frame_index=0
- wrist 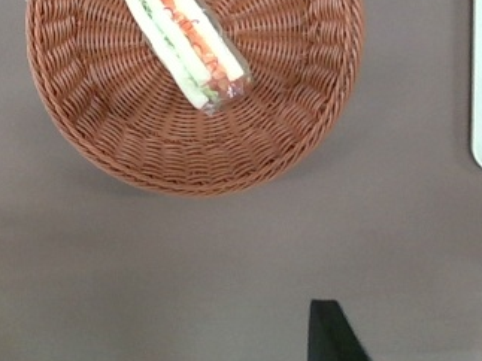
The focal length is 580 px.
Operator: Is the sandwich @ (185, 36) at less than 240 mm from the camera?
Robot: nope
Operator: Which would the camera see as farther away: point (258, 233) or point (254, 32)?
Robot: Point (258, 233) lies farther out.
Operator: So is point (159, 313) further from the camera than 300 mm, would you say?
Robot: yep
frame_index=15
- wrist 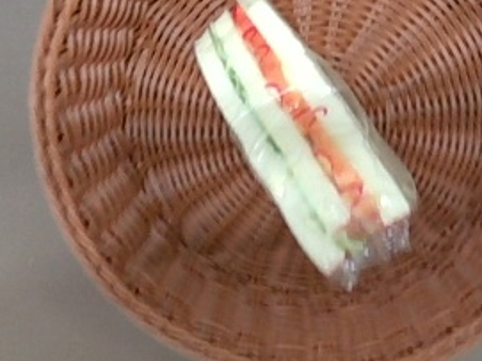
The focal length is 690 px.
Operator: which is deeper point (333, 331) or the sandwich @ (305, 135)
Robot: Point (333, 331), I'd say.
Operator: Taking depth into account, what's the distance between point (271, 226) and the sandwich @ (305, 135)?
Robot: Best guess: 113 mm.
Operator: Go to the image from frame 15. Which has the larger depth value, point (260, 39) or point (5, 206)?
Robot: Point (5, 206), I'd say.
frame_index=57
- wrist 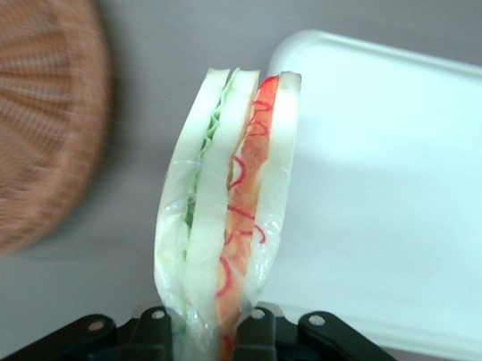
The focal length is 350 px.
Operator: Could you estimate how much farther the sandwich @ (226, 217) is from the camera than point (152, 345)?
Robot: About 23 mm further away.
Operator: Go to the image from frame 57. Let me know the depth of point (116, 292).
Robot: About 339 mm from the camera.
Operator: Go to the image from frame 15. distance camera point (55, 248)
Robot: Close to 443 mm.
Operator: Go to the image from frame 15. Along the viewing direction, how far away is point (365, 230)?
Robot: It's roughly 284 mm from the lens.
